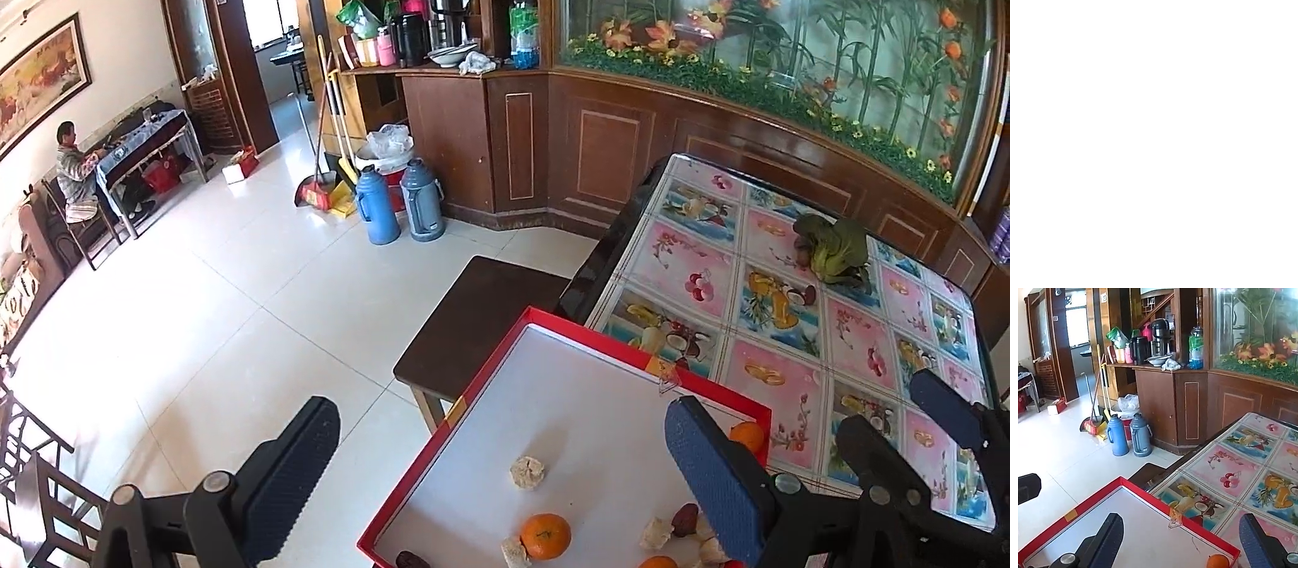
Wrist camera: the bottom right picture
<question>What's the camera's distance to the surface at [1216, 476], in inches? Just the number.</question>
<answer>17.1</answer>
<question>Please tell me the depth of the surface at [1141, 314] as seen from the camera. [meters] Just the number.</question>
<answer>1.996</answer>
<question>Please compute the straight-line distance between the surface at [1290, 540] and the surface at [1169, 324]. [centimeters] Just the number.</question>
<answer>181.5</answer>
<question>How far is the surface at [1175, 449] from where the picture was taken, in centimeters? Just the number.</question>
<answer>176.8</answer>
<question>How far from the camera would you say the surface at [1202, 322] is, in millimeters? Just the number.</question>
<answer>1356</answer>
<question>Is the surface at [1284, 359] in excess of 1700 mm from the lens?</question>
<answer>No</answer>
